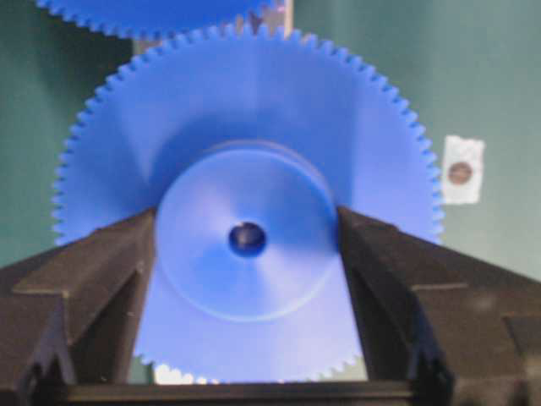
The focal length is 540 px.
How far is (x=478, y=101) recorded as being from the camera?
24.2cm

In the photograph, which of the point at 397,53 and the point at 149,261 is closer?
the point at 149,261

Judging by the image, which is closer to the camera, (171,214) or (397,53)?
(171,214)

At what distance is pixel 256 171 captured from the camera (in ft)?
0.508

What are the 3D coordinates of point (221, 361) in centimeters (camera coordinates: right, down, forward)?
(-1.3, 5.4, 18.0)

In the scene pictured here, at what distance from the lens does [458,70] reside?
23.7 centimetres

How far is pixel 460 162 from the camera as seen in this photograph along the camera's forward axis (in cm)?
25.1

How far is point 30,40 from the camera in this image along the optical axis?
0.775ft

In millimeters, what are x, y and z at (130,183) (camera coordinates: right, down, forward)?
(-40, -5, 167)

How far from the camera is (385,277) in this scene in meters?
0.113

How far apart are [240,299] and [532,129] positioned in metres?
0.166

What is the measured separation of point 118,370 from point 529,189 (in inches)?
8.25

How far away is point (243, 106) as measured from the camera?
0.160 meters

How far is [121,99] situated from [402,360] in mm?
105

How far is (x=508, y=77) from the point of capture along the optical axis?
23.8cm

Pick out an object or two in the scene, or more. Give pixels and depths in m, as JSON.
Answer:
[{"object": "small gear", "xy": [249, 227], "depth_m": 0.166}]

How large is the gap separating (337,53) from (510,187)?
14.3 cm

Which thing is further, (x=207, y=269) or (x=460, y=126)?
(x=460, y=126)
